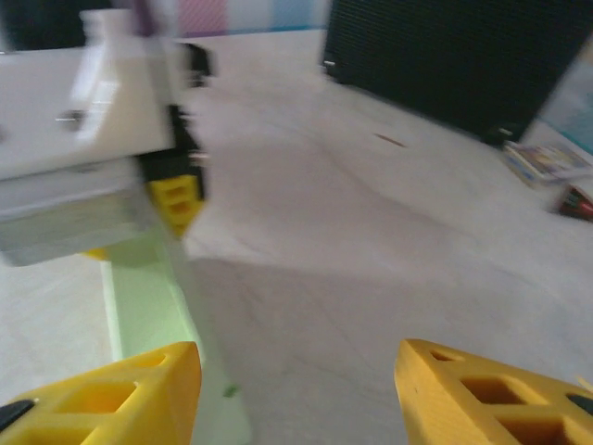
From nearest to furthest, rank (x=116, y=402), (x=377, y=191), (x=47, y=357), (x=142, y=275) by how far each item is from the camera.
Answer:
1. (x=116, y=402)
2. (x=142, y=275)
3. (x=47, y=357)
4. (x=377, y=191)

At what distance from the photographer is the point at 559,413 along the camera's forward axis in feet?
0.19

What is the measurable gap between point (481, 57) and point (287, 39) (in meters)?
0.35

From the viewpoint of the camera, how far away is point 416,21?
0.43 m

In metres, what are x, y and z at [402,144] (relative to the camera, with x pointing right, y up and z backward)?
(0.140, 0.101, -0.459)

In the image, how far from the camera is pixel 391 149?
1.473 feet

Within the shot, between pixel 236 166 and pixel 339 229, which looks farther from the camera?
pixel 236 166

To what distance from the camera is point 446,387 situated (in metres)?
0.07

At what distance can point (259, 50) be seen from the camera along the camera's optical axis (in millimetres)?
602

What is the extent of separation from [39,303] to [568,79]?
2.278 feet

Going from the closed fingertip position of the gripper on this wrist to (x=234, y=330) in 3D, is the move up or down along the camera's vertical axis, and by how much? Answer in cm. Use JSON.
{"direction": "down", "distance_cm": 4.5}

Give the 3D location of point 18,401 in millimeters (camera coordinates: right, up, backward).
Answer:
(-49, -32, -65)

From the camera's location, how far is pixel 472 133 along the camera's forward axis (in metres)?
0.47

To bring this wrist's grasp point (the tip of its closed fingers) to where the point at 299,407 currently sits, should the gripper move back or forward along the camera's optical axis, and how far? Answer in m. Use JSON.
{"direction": "forward", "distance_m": 0.149}

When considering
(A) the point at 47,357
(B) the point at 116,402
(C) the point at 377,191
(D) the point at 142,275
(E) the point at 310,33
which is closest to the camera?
(B) the point at 116,402

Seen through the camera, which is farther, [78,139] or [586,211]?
[586,211]

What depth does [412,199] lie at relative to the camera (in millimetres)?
392

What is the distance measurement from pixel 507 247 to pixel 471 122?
0.19m

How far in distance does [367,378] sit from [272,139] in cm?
28.9

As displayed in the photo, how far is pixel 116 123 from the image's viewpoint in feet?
0.28

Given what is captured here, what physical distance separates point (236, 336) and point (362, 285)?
0.374 feet

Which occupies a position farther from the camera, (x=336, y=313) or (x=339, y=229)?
(x=339, y=229)

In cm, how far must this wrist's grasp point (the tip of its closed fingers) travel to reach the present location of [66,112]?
8.7

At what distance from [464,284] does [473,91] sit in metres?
0.25

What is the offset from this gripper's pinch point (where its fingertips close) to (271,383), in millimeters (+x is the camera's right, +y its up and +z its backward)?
(-15, -75, -158)

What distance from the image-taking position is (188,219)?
20.0 centimetres

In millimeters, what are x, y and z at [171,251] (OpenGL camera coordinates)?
(-59, -14, -177)
